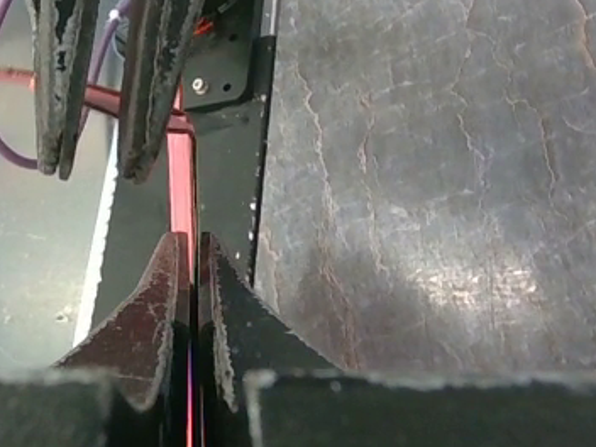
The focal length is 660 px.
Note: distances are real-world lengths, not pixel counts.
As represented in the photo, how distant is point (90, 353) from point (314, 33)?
14.92 inches

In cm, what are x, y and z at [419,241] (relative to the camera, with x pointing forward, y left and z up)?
(35.6, -6.1, -0.8)

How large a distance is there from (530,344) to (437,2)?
202 mm

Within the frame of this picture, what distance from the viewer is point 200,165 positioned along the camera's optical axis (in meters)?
0.433

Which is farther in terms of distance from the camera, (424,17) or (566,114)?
(424,17)

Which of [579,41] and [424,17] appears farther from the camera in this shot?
[424,17]

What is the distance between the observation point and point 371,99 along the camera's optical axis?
1.299ft

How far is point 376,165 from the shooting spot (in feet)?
1.249

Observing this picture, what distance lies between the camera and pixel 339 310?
14.25 inches

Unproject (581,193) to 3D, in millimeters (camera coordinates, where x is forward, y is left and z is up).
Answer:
(330, -131, 15)

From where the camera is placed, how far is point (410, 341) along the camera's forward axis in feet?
1.121

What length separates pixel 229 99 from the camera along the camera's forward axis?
43.1cm

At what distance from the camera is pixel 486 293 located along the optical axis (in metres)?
0.334

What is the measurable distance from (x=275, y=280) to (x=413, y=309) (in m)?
0.081

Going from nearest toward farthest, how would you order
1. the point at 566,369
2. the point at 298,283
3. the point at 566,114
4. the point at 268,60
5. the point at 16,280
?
the point at 566,369
the point at 566,114
the point at 298,283
the point at 268,60
the point at 16,280

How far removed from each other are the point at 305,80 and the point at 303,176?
0.221 ft

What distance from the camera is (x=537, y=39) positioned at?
0.364 m

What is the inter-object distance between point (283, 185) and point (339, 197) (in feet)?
0.124

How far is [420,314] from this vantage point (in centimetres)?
34.4

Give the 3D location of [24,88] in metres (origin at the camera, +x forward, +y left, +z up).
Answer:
(0.552, 0.241, 0.118)

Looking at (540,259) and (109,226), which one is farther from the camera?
(109,226)

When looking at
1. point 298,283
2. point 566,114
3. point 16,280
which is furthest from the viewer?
point 16,280

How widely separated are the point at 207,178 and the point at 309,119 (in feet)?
0.250
